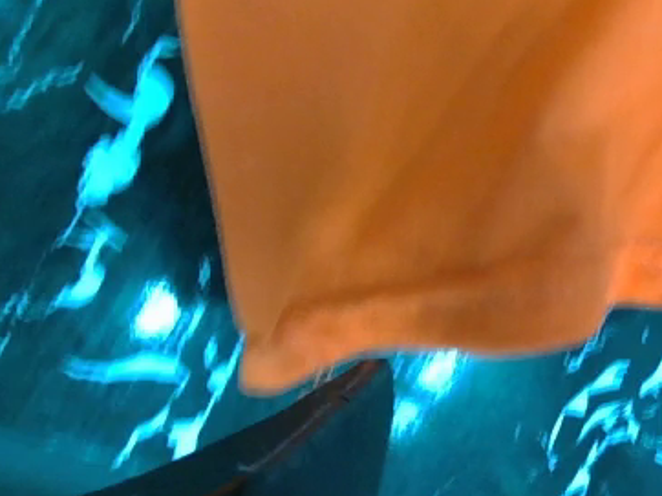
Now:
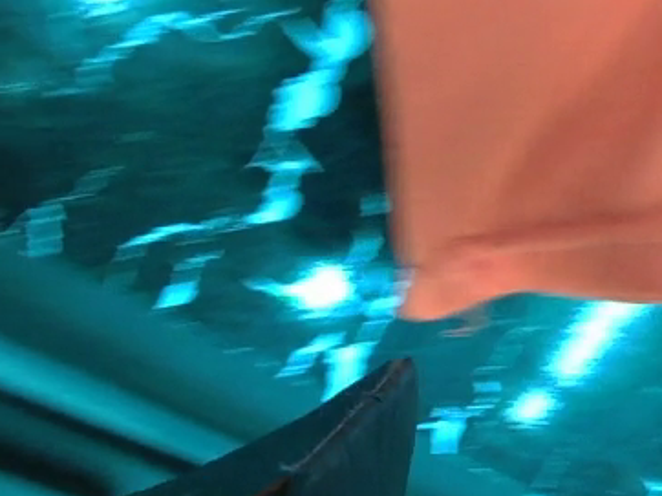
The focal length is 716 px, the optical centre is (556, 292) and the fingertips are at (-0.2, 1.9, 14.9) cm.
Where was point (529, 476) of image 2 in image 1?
out of view
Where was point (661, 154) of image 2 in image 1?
[503, 204]
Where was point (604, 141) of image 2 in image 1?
[445, 194]
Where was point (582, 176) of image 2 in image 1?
[423, 232]
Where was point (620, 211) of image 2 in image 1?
[466, 264]
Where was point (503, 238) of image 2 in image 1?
[347, 300]
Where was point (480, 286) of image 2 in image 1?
[325, 350]
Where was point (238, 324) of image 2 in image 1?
[50, 414]
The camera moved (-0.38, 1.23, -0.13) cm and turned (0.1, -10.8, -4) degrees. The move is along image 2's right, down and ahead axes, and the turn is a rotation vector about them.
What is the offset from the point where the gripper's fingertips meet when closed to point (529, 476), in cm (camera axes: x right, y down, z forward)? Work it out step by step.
Match in image 1: out of view, so can't triangulate
Estimated depth ≈ 22.0 cm
Right of the camera = (x − centre x) × depth ÷ focal length = (529 − 556) × 22.0 ÷ 716 = -0.8 cm
Down from the camera = (y − centre y) × depth ÷ focal length = (476 − 292) × 22.0 ÷ 716 = 5.7 cm
From the fingertips = (right, down, depth) − fingertips = (-0.8, 5.7, 22.0) − (-0.2, 1.9, 14.9) = (-0.6, 3.8, 7.1) cm
Between the fingers? no
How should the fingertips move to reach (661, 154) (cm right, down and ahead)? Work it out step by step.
Match in image 1: (503, 204)
Lens distortion: small
Without the rotation = (503, 204) rotated by (-0.1, 10.8, 4) degrees = (645, 206)
Parallax in y = 206 − 154 = 52 px
Pixels from centre = 206 − 292 = -86 px
Depth = (focal length × move down − pixels from centre × move ahead) ÷ parallax = (716 × 1.23 − (-86) × (-0.13)) ÷ 52 = (880.68 − 11.18) ÷ 52 = 869.5 ÷ 52 = 16.7 cm
Right of the camera = (x − centre x) × depth ÷ focal length = (661 − 556) × 16.7 ÷ 716 = 2.4 cm
Down from the camera = (y − centre y) × depth ÷ focal length = (154 − 292) × 16.7 ÷ 716 = -3.2 cm
From the fingertips = (right, down, depth) − fingertips = (2.4, -3.2, 16.7) − (-0.2, 1.9, 14.9) = (2.6, -5.1, 1.8) cm
Between the fingers? no
